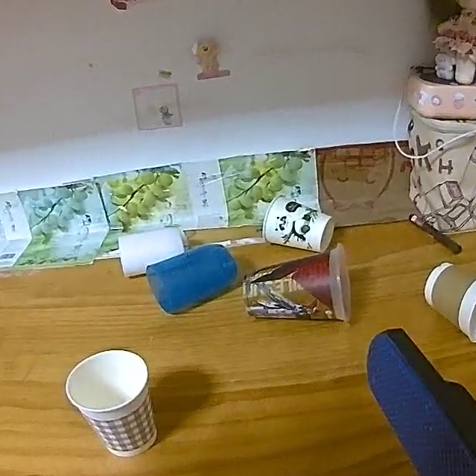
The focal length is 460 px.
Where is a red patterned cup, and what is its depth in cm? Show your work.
Location: (298, 287)
Edge pixels: (296, 259), (296, 319)
Span in the image = 319 - 259 = 60 px
Real span: about 6.7 cm
Distance from the camera = focal length * real span / span in the image = 460 * 6.7 / 60 = 51.4 cm
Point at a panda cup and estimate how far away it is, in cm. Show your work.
Location: (295, 225)
Edge pixels: (263, 217), (333, 231)
Span in the image = sqrt((333 - 263)^2 + (231 - 217)^2) = 71 px
Real span: about 10.1 cm
Distance from the camera = focal length * real span / span in the image = 460 * 10.1 / 71 = 65.4 cm
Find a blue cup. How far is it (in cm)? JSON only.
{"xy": [192, 276], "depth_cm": 56.7}
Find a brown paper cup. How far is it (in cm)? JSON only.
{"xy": [467, 298], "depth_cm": 40.1}
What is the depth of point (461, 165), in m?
0.56
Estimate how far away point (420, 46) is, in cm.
63.0
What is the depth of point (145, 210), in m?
0.81
